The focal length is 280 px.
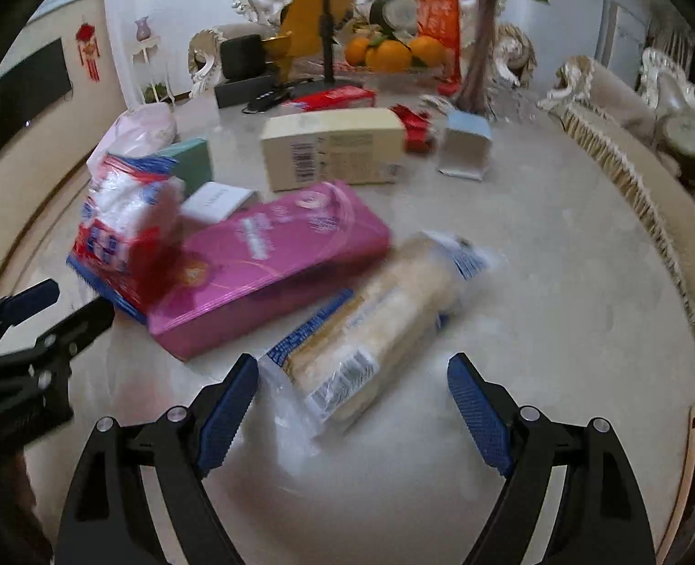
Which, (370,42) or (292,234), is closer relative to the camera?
(292,234)

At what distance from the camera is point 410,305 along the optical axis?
0.115 meters

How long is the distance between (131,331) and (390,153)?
0.214 meters

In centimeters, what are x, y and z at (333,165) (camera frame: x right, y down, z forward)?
(-1.1, -8.7, 19.6)

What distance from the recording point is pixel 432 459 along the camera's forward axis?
0.310ft

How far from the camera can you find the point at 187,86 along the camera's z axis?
215.0cm

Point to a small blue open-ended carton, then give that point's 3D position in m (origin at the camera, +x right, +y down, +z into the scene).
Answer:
(467, 146), at (0.101, -0.115, 0.200)

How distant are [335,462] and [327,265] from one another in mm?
87

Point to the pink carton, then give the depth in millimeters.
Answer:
(269, 265), 121 millimeters

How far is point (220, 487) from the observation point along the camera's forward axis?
0.087 metres

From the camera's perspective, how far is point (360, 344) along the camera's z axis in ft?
0.347

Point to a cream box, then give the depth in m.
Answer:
[337,151], 0.187 m

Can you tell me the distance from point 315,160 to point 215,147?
0.528 ft

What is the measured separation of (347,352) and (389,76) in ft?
1.441

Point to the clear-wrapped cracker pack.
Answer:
(378,320)

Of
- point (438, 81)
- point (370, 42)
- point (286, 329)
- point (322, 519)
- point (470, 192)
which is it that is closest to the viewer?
point (322, 519)

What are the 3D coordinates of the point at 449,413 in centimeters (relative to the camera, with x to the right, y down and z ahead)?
(4.4, 5.7, 10.6)

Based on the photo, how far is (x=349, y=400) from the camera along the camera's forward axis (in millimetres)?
99

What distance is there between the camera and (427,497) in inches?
3.33

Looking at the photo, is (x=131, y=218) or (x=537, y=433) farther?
(x=131, y=218)

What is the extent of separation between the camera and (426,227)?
0.174 metres
